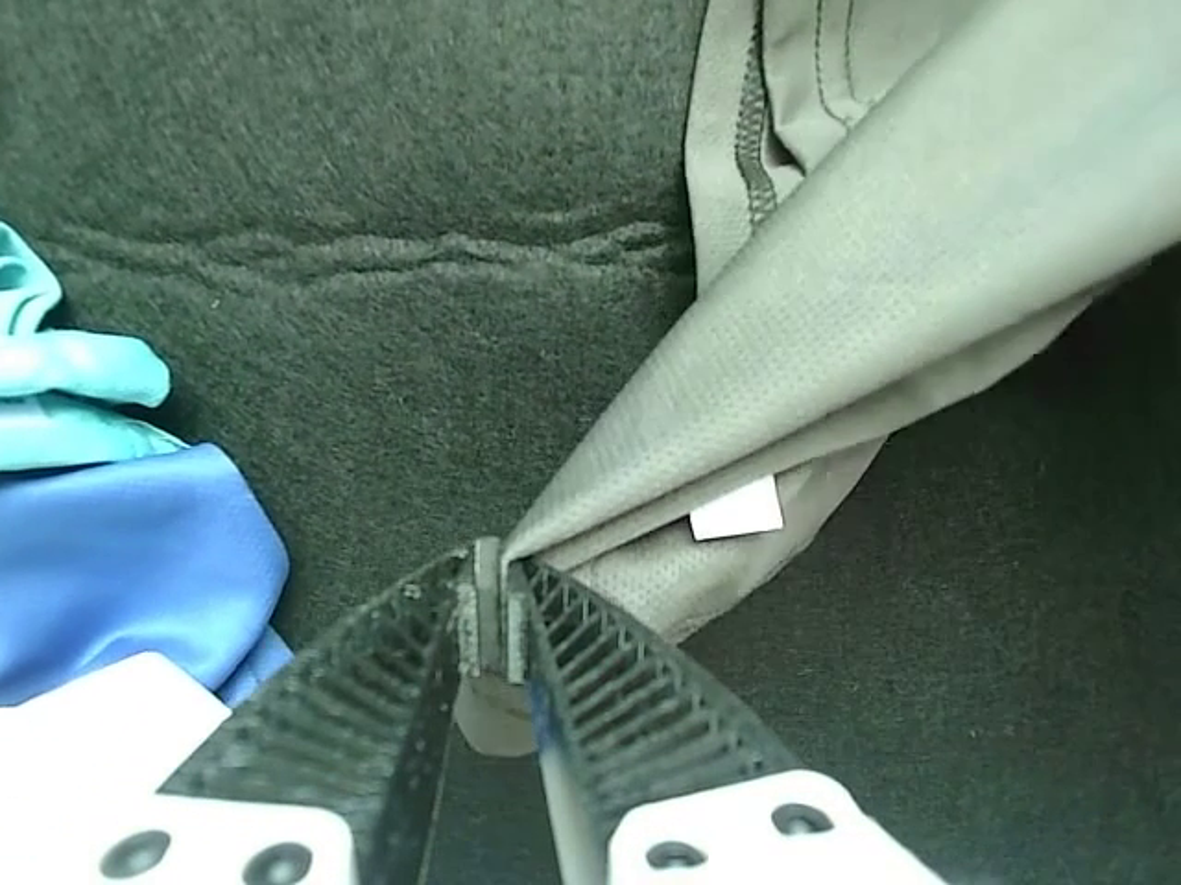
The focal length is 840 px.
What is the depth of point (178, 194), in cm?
19.0
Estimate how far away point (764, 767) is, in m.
0.086
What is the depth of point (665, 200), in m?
0.184
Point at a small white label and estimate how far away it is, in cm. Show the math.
Position in the image: (739, 509)
Edges: (689, 521), (779, 501)
Apparent span = √((779 − 689)² + (521 − 501)²) = 92 px
True span ≈ 1.7 cm
Depth = focal length × true span ÷ apparent span = 840 × 1.7 ÷ 92 = 15.5 cm
